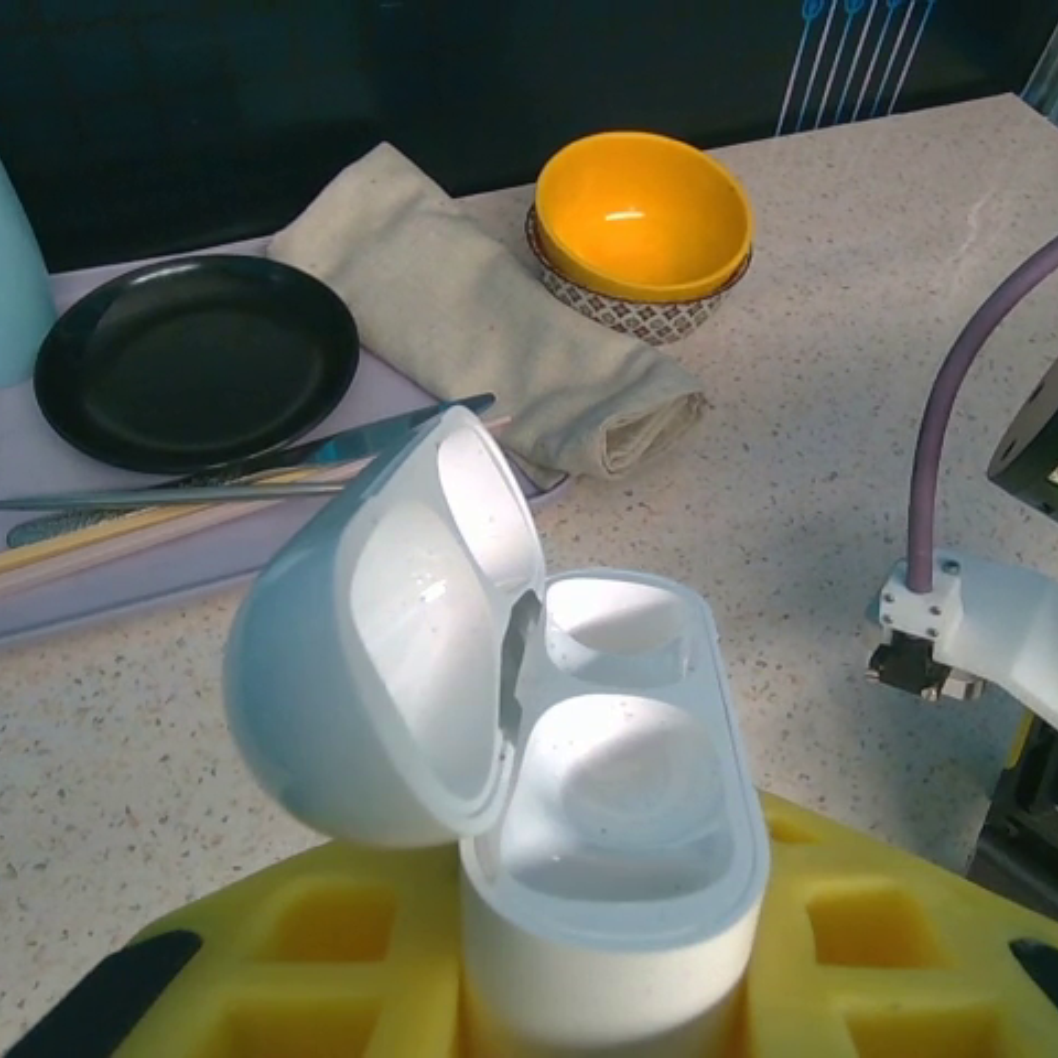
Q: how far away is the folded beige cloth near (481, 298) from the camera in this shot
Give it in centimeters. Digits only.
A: 44.8
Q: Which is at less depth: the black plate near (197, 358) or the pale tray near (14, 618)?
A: pale tray
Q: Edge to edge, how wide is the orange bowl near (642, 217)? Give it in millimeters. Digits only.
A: 114
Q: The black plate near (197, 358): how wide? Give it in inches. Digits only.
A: 5.9
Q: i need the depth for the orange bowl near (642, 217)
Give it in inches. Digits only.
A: 18.7
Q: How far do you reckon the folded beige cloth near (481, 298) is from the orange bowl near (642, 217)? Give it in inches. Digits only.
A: 4.1
